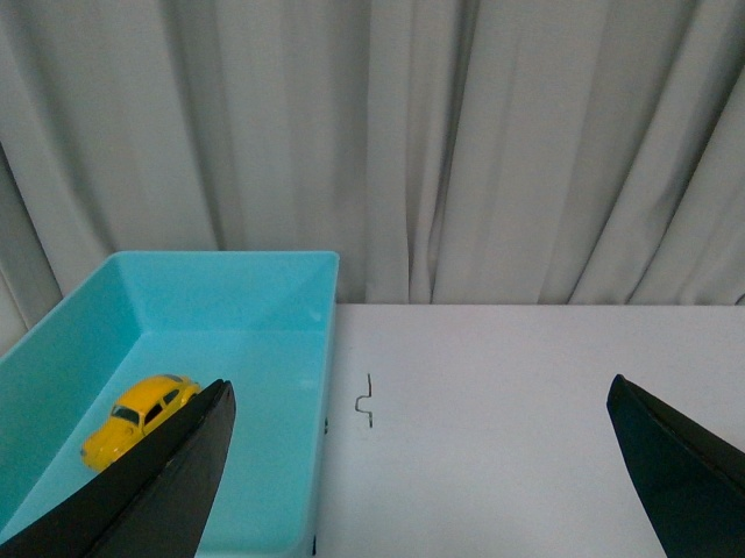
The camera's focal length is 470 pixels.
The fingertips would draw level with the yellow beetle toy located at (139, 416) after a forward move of 183 mm.
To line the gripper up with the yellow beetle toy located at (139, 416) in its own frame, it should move 190 mm to the left and 199 mm down.
